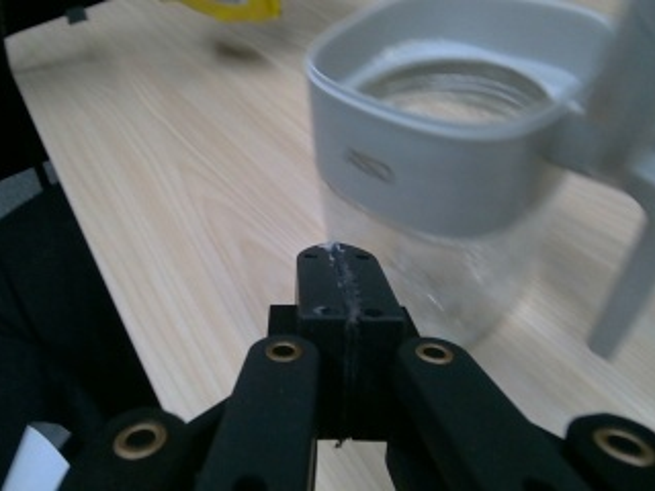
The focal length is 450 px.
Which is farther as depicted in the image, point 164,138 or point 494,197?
point 164,138

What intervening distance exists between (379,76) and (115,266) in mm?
159

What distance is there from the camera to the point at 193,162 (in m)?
0.275

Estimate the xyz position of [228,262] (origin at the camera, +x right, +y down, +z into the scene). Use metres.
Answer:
(-0.049, 0.009, 0.217)

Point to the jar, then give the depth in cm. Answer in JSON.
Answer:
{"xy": [449, 174], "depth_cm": 11.2}

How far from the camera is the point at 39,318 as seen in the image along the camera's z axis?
1.034ft

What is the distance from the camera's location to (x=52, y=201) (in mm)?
382

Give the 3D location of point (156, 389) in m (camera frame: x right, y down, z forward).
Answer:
(-0.069, 0.059, 0.175)

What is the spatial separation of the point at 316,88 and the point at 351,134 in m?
0.017

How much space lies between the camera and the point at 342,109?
0.119m

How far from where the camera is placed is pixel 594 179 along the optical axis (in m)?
0.113

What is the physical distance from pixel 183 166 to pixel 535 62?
0.201 meters

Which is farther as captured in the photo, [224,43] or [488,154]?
[224,43]

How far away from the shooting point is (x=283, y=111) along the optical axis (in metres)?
0.304

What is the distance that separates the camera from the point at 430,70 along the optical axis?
0.168 meters

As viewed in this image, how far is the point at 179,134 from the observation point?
297mm
